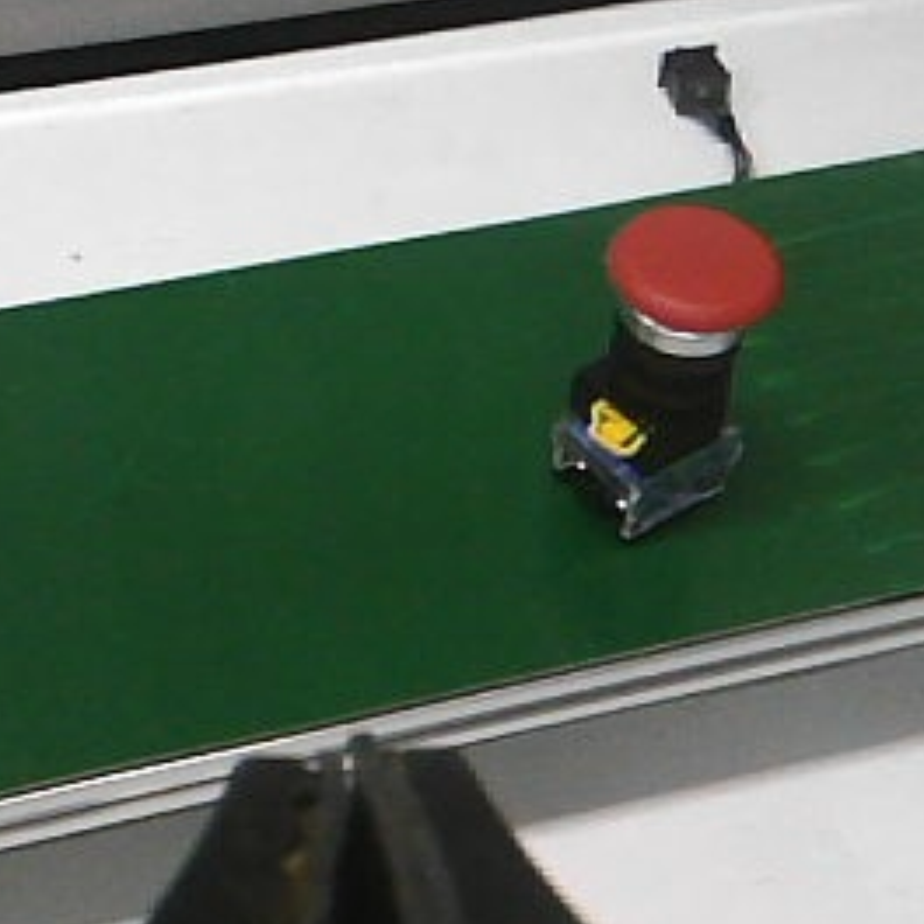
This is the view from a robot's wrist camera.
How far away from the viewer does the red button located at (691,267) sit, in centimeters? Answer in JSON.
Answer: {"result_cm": 36.9}
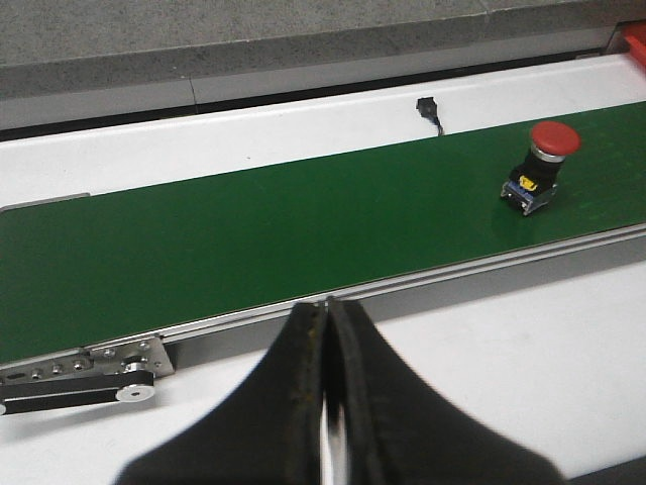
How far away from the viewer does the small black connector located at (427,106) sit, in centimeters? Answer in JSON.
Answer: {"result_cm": 62.5}
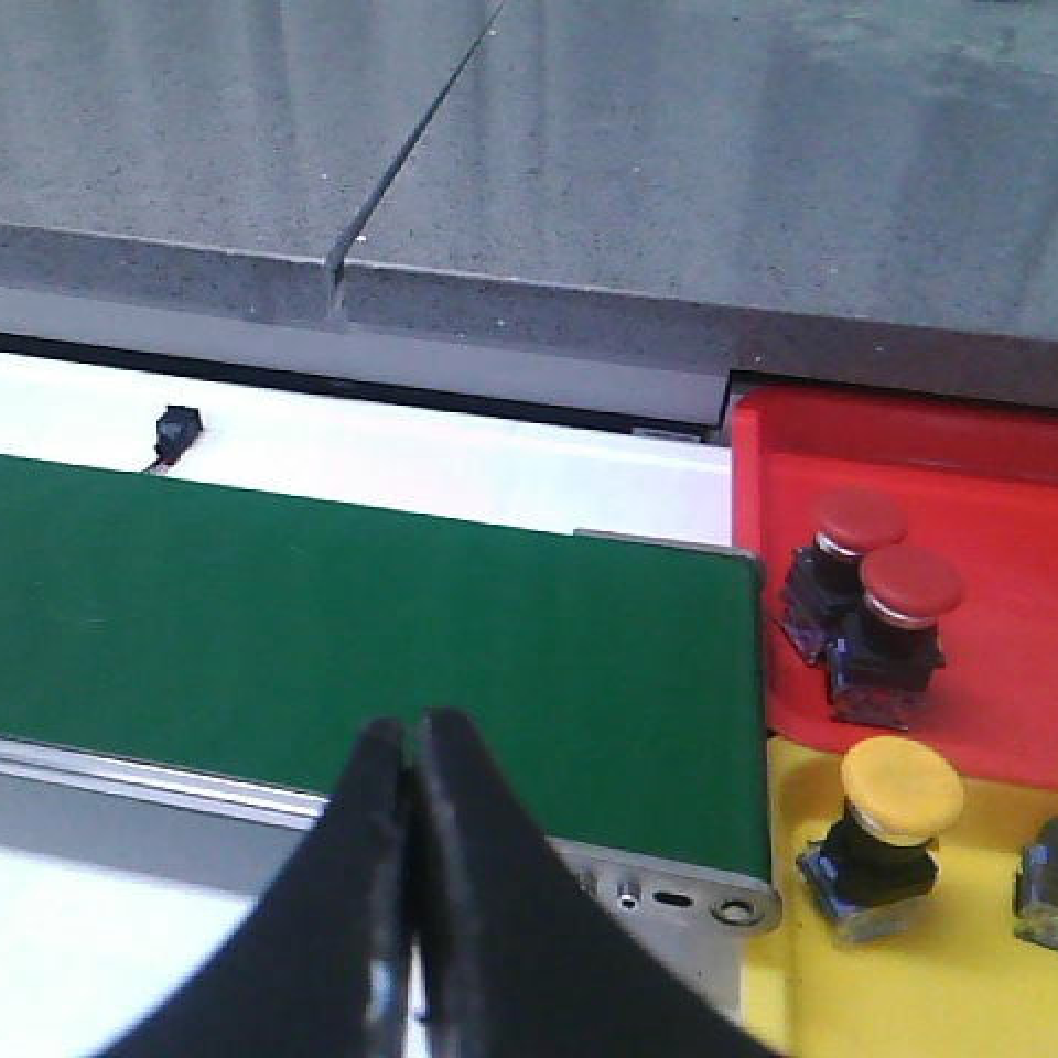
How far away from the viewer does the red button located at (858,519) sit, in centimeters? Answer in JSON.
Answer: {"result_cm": 45.6}
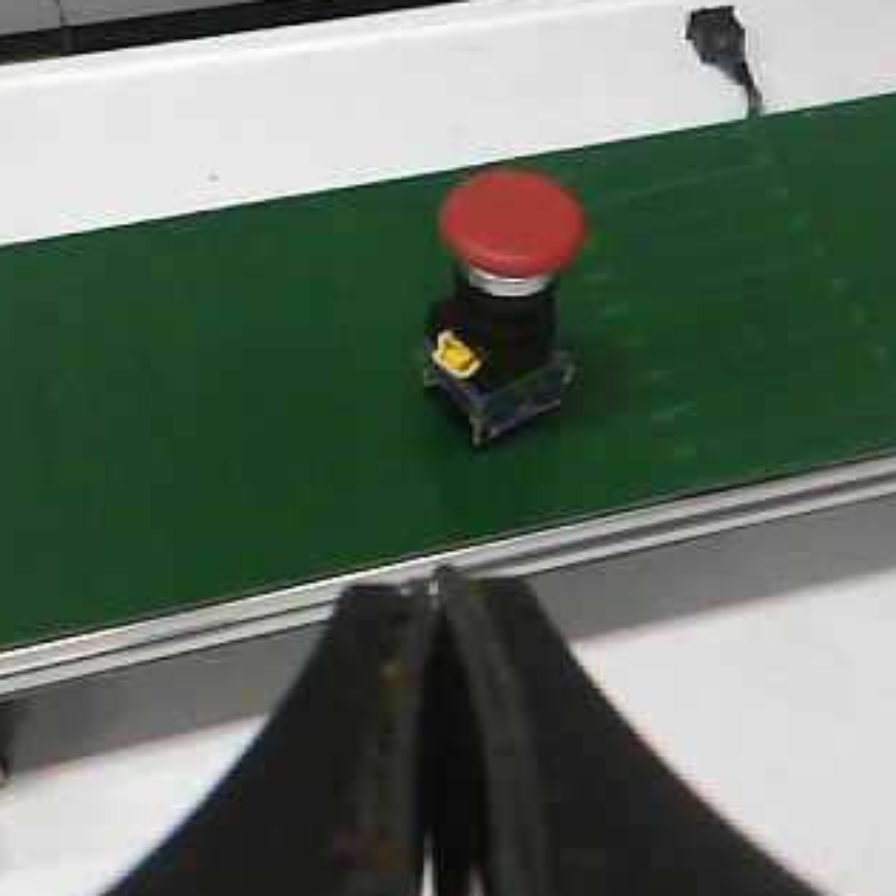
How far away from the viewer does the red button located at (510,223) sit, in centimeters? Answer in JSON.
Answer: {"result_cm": 34.8}
